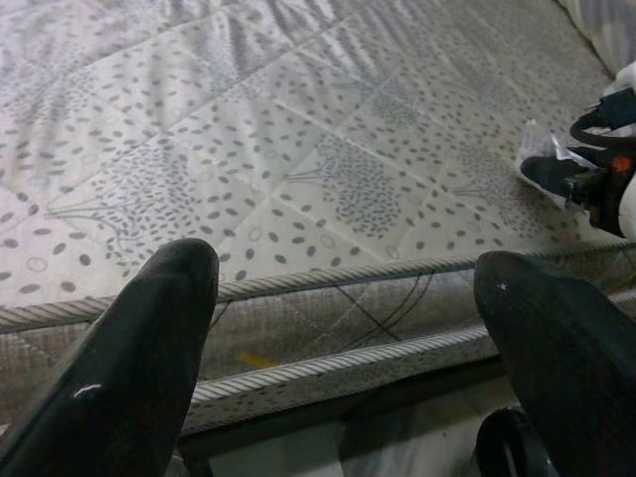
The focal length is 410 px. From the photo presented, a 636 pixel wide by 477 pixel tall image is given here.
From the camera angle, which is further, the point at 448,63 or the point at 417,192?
the point at 448,63

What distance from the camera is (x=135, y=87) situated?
0.332m

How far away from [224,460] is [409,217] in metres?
0.443

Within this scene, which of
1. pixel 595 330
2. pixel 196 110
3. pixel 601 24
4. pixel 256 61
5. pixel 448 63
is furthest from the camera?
pixel 601 24

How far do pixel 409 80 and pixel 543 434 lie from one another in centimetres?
43.5

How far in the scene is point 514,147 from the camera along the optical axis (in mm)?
421

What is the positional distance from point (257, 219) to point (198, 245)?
186mm

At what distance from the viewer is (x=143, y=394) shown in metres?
0.062

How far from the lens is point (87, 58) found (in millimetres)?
340

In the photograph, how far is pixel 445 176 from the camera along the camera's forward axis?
360 millimetres

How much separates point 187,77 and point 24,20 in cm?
14.8

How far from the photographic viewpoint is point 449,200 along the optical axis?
34.2cm

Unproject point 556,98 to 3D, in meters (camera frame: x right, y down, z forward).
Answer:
(0.307, -0.185, 0.525)

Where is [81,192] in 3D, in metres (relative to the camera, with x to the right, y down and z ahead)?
(-0.154, -0.031, 0.260)

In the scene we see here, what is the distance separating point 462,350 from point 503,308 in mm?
329

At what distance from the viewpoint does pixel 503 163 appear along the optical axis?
1.307ft

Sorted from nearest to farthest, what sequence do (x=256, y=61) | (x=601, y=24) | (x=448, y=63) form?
(x=256, y=61) < (x=448, y=63) < (x=601, y=24)

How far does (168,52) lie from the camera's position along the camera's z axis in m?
0.373

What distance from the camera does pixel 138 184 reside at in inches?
10.77

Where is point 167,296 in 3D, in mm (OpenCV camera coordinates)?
(-28, 10, 73)

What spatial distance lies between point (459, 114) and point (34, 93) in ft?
1.270

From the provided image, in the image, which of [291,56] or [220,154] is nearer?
[220,154]

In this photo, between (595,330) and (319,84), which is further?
(319,84)
